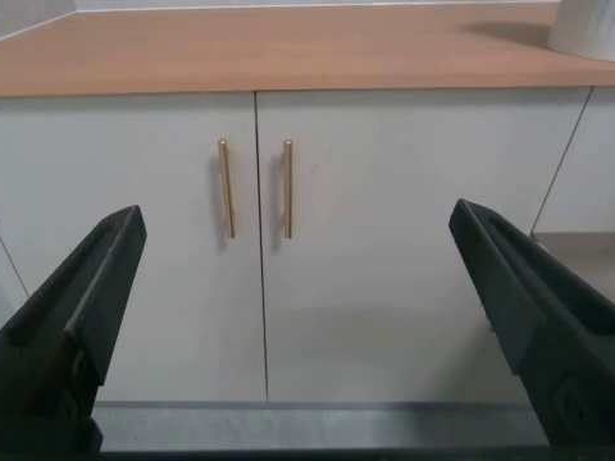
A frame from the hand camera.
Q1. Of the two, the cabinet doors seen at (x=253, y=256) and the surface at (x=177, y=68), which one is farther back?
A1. The cabinet doors seen at (x=253, y=256)

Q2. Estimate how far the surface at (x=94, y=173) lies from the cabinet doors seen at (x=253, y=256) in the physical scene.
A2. 24.1 cm

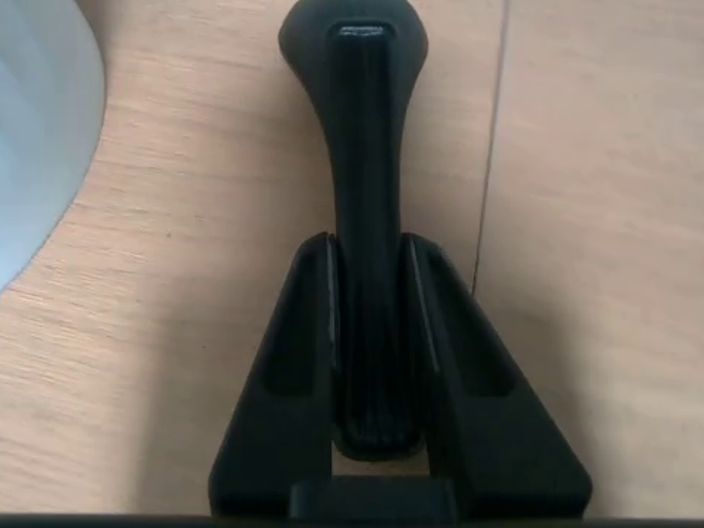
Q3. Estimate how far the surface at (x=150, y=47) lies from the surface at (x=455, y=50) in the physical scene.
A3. 10.4 cm

